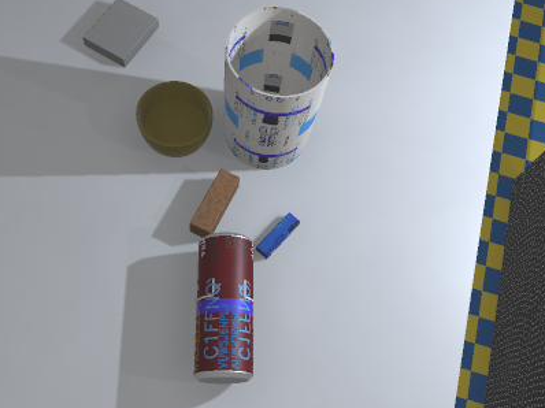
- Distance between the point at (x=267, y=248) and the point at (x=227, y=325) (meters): 0.11 m
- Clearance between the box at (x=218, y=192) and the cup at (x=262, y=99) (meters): 0.03 m
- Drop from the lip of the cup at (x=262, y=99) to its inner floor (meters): 0.14 m
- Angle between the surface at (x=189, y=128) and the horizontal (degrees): 0°
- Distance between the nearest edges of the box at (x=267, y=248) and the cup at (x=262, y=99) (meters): 0.05 m
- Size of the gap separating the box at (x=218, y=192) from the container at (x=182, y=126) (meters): 0.04 m
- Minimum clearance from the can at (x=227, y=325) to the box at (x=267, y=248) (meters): 0.01 m
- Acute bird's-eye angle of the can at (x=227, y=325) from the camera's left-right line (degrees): 90°
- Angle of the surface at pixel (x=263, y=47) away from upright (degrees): 1°
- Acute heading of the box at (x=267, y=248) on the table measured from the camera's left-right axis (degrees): 49°
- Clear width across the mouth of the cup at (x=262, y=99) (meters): 0.09 m
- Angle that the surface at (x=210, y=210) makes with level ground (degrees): 1°
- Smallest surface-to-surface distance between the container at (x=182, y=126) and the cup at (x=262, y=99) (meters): 0.01 m
